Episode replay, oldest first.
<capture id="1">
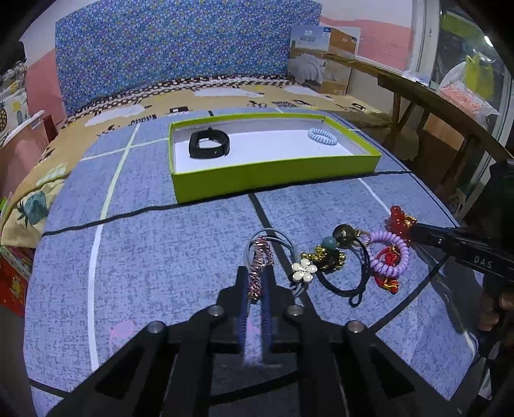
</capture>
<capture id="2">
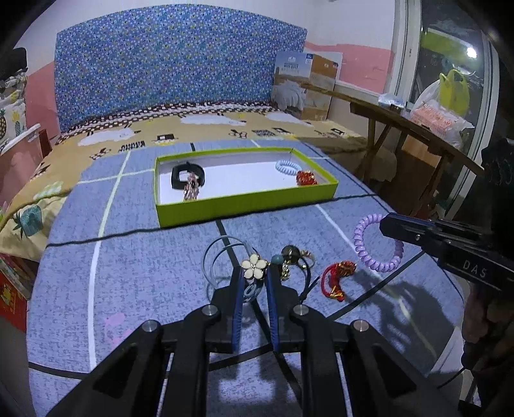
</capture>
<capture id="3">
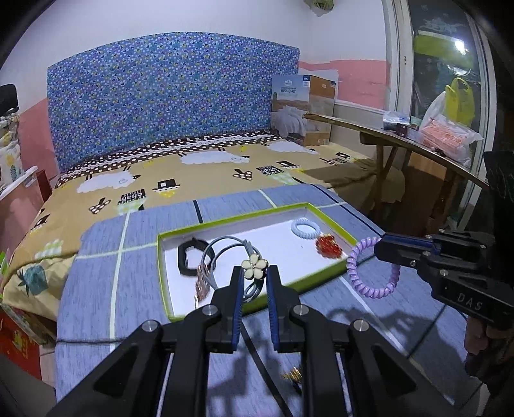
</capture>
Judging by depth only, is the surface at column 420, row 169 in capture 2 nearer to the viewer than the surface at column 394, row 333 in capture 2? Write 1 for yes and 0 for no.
0
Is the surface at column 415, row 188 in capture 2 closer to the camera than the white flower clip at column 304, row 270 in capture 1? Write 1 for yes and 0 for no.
0
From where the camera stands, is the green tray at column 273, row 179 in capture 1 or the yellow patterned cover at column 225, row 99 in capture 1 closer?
The green tray
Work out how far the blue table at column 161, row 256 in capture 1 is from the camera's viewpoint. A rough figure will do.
0.14 meters
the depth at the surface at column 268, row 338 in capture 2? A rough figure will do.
0.14 meters
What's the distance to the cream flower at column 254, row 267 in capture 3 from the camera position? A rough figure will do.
0.12 meters
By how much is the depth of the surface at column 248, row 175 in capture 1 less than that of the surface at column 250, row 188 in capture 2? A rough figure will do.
0.13 meters
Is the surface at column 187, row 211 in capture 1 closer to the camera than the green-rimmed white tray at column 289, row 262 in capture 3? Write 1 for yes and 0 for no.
1
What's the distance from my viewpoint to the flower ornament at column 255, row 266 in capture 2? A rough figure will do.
0.12 meters
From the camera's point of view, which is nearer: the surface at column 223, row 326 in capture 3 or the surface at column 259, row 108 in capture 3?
The surface at column 223, row 326 in capture 3
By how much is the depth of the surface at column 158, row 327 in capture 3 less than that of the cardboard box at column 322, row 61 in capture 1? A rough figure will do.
0.85 meters
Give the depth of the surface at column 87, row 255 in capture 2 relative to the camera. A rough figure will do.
0.17 meters
